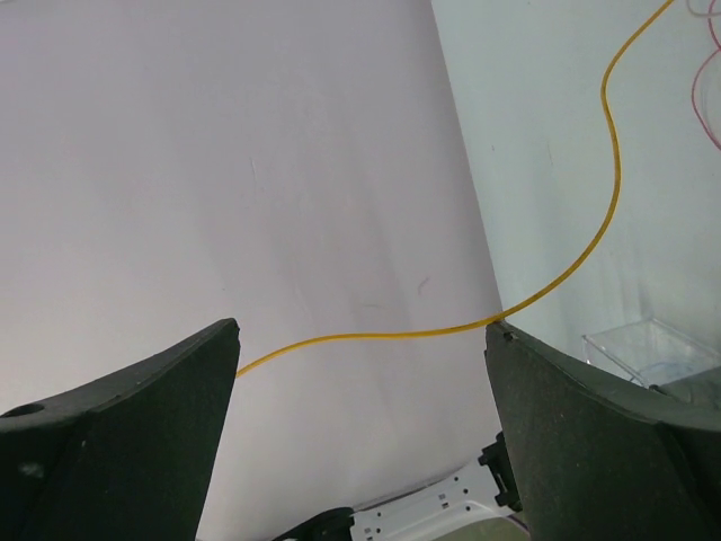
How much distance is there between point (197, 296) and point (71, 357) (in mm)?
238

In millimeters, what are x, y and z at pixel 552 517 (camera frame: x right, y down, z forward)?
(40, 53, 94)

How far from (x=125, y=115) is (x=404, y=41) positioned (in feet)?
1.44

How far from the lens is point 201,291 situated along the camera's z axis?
0.74 metres

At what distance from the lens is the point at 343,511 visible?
0.57m

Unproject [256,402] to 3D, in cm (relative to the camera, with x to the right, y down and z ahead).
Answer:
(-19.9, 23.6, 80.2)

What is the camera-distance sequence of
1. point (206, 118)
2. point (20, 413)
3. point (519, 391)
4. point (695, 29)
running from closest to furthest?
1. point (20, 413)
2. point (519, 391)
3. point (695, 29)
4. point (206, 118)

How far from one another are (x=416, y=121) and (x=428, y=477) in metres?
0.69

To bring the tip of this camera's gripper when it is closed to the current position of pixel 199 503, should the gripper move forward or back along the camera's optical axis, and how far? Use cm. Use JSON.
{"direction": "back", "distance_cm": 3.8}

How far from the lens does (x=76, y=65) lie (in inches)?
24.78

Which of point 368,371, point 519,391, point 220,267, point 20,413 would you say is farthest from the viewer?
point 368,371

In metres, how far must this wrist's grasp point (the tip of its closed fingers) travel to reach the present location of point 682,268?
0.31

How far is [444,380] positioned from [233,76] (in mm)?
639

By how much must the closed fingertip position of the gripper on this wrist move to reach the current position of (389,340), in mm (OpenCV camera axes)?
(44, 106, 657)

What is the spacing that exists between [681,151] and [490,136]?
1.004 ft

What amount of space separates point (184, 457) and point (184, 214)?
0.67 metres

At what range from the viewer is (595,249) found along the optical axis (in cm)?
44.0

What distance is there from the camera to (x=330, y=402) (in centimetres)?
82.3

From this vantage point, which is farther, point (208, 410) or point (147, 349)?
point (147, 349)

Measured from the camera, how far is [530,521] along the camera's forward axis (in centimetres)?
10.7

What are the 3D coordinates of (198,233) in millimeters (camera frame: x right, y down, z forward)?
(-270, -64, 713)

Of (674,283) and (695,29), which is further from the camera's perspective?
(674,283)

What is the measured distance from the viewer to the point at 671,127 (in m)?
0.30

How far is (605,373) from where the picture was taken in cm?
9.0

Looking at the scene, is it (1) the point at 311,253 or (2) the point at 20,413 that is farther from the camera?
(1) the point at 311,253

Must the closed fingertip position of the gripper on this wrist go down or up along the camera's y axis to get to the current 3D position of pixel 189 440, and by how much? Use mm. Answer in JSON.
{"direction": "down", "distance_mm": 23}

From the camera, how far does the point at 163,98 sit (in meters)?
0.66
